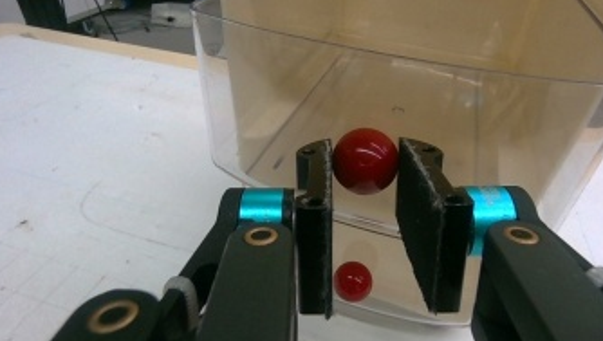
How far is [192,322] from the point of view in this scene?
0.219 ft

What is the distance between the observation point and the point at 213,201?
0.286 meters

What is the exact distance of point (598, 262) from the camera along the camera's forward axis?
0.806 ft

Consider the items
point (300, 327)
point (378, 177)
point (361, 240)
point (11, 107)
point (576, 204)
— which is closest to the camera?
point (378, 177)

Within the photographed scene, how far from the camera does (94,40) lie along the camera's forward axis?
0.548 m

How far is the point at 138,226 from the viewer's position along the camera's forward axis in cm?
26.8

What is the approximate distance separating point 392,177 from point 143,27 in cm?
243.2

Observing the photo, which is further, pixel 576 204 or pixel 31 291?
pixel 576 204

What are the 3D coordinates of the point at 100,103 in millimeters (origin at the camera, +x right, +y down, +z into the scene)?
(-195, -65, 391)

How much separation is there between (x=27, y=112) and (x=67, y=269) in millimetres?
213

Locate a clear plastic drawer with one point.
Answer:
(576, 114)

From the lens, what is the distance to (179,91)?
1.361 ft

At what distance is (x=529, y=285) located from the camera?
0.180 ft

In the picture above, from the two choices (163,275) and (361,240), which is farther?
(163,275)

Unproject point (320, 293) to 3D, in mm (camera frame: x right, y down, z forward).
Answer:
(4, 26, 83)

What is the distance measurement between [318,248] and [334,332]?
0.148 meters

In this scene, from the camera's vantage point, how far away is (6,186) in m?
0.298
